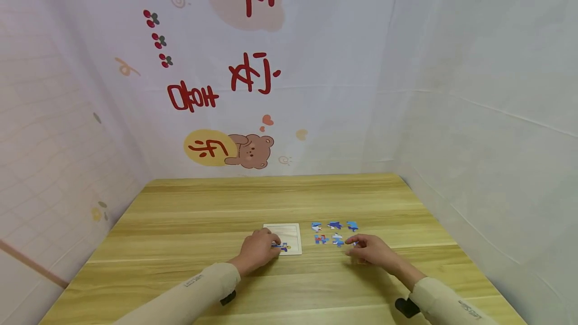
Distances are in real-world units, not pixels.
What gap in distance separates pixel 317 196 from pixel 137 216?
23.32 inches

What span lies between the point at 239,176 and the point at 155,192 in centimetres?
29.3

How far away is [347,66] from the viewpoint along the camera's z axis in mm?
635

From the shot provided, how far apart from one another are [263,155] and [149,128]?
37.4 cm

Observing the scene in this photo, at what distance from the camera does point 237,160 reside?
2.582ft

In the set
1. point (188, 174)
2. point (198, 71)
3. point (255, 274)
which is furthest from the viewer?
point (188, 174)

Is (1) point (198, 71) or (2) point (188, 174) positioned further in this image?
(2) point (188, 174)

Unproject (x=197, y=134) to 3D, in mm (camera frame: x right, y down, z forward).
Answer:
(-311, -102, 704)

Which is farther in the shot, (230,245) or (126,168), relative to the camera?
(126,168)

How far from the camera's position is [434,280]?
0.38m

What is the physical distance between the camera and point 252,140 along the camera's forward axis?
73.9cm

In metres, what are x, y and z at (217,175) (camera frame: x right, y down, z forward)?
(-0.281, 0.059, 0.817)

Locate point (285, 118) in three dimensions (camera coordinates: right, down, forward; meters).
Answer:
(-0.017, -0.160, 0.704)

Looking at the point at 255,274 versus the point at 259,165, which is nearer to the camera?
the point at 255,274

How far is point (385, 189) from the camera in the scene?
0.80 metres

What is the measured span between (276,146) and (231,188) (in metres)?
0.24

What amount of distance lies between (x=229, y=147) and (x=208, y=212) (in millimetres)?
252

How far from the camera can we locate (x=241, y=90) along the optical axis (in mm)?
614

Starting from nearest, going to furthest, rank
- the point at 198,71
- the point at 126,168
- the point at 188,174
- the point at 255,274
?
the point at 255,274 < the point at 198,71 < the point at 126,168 < the point at 188,174

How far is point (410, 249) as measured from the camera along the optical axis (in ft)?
1.95

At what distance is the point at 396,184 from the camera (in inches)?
32.07

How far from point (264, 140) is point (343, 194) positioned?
0.36 metres

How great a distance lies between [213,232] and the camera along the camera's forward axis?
622 millimetres
